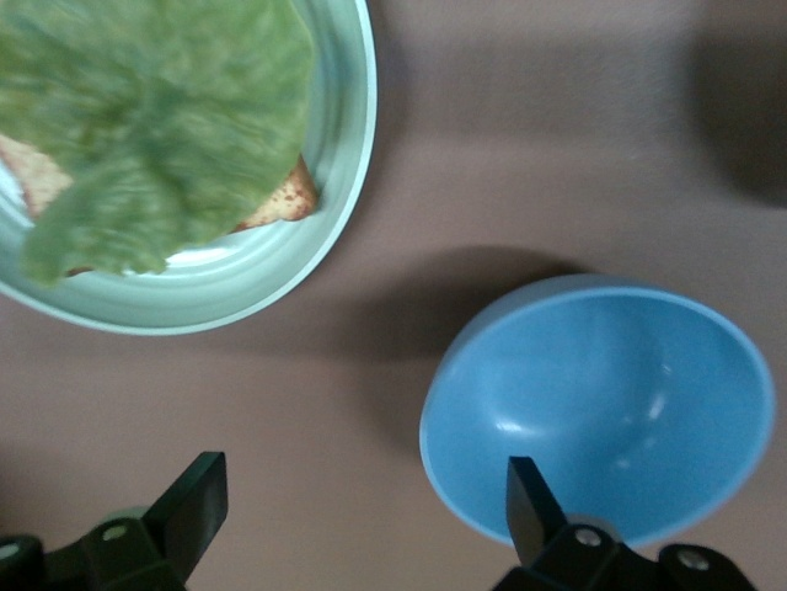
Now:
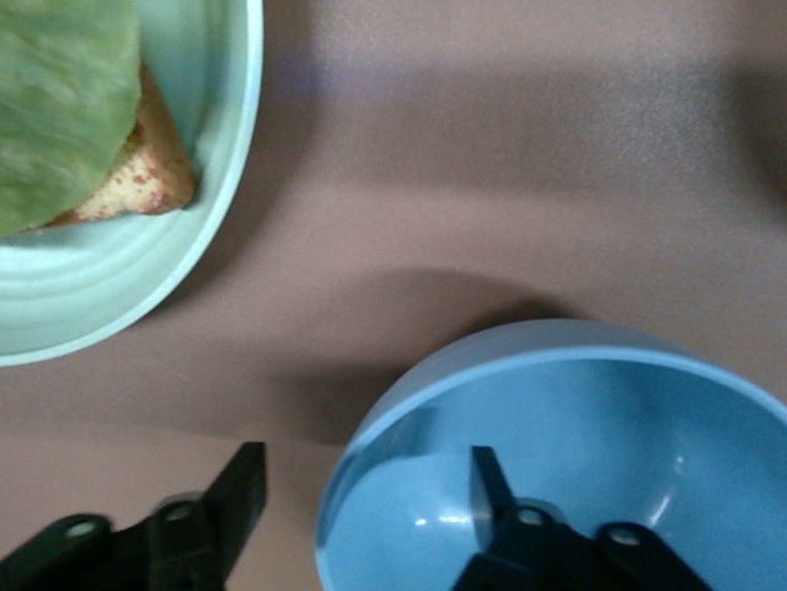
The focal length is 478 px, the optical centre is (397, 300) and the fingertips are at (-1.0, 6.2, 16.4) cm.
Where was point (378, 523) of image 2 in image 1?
[462, 430]
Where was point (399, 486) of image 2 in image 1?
[473, 402]
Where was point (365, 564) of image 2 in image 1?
[456, 459]
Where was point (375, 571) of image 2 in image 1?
[462, 464]
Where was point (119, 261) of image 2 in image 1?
[260, 254]
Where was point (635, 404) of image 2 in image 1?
[632, 331]
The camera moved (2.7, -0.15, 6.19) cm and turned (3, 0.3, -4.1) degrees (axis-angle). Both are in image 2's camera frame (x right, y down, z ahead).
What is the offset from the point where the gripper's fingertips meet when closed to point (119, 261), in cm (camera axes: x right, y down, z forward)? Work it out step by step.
In image 1: (260, 254)
Lens distortion: small
Without the rotation = (260, 254) rotated by (-3, -0.3, 4.1) degrees = (261, 269)
Shift in x = 261 - 119 = 142 px
Pixels from centre = 261 - 397 = -136 px
Depth = (focal length · move right - pixels from centre · move ahead) / shift = (478 · 2.7 - (-136) · 6.19) / 142 = (1290.6 - (-841.84)) / 142 = 2132.44 / 142 = 15.0 cm
Right of the camera = (x - centre x) · depth / focal length = (119 - 397) · 15.0 / 478 = -8.7 cm
Down from the camera = (y - centre y) · depth / focal length = (261 - 300) · 15.0 / 478 = -1.2 cm
Offset = (right, down, depth) - fingertips = (-8.7, -1.2, 15.0) - (-1.0, 6.2, 16.4) = (-7.7, -7.4, -1.4) cm
Is that point where the fingertips would close? no
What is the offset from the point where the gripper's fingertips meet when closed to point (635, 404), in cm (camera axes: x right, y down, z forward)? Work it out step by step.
In image 1: (632, 331)
Lens distortion: small
Without the rotation = (632, 331) rotated by (-3, -0.3, 4.1) degrees = (627, 373)
Shift in y = 373 - 404 = -31 px
Pixels from centre = 373 - 300 = 73 px
Depth = (focal length · move down - pixels from centre · move ahead) / shift = (478 · (-0.15) - 73 · 6.19) / (-31) = (-71.7 - 451.87) / (-31) = -523.57 / (-31) = 16.9 cm
Right of the camera = (x - centre x) · depth / focal length = (635 - 397) · 16.9 / 478 = 8.4 cm
Down from the camera = (y - centre y) · depth / focal length = (404 - 300) · 16.9 / 478 = 3.7 cm
Offset = (right, down, depth) - fingertips = (8.4, 3.7, 16.9) - (-1.0, 6.2, 16.4) = (9.4, -2.5, 0.5) cm
Is that point where the fingertips would close? no
